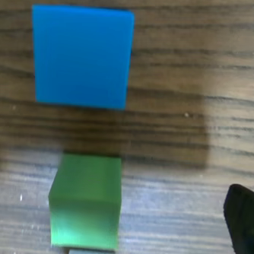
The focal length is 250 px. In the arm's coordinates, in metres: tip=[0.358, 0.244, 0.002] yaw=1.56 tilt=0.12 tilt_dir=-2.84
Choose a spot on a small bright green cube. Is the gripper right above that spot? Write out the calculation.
Small bright green cube: pixel (86, 203)
Spot straight below the gripper: (106, 196)
Offset right in the picture ≈ -0.007 m
Offset up in the picture ≈ 0.004 m
Picture right, in the arm's axes = (cos(yaw), sin(yaw)) = (cos(1.56), sin(1.56)) = (0.011, 1.000)
Picture up, in the arm's axes = (-sin(yaw), cos(yaw)) = (-1.000, 0.011)
Move = offset right * picture right + offset up * picture up = -0.007 * (0.011, 1.000) + 0.004 * (-1.000, 0.011) = (-0.004, -0.007) m
Target = tip + move = (0.358, 0.244) + (-0.004, -0.007) = (0.354, 0.237) m
Distance to move = sqrt((-0.004)^2 + (-0.007)^2) = 0.008 m
Lined up (within 0.02 m)? 0.008 < 0.02, so yes
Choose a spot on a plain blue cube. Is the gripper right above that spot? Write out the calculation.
Plain blue cube: pixel (84, 56)
Spot straight below the gripper: (106, 196)
Offset right in the picture ≈ -0.007 m
Offset up in the picture ≈ 0.056 m
Picture right, in the arm's axes = (cos(yaw), sin(yaw)) = (cos(1.56), sin(1.56)) = (0.011, 1.000)
Picture up, in the arm's axes = (-sin(yaw), cos(yaw)) = (-1.000, 0.011)
Move = offset right * picture right + offset up * picture up = -0.007 * (0.011, 1.000) + 0.056 * (-1.000, 0.011) = (-0.056, -0.006) m
Target = tip + move = (0.358, 0.244) + (-0.056, -0.006) = (0.302, 0.238) m
Distance to move = sqrt((-0.056)^2 + (-0.006)^2) = 0.056 m
Lined up (within 0.02 m)? 0.056 >= 0.02, so no
